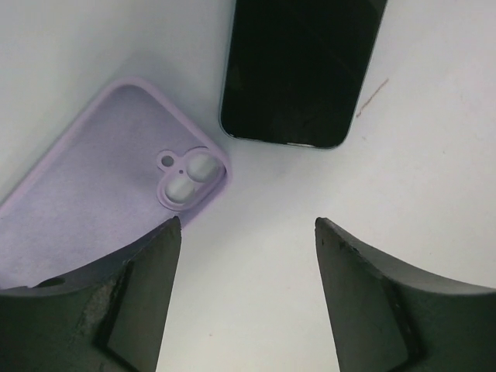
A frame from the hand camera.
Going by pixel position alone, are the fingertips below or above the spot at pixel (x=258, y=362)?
Above

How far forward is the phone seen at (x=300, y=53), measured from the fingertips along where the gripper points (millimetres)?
57 mm

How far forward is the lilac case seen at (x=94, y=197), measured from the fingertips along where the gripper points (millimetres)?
17 mm

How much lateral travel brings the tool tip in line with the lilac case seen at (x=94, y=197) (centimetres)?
Left: 8.2 cm

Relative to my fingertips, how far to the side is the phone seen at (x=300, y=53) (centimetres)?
Right: 2.6 cm

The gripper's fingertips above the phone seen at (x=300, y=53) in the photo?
No

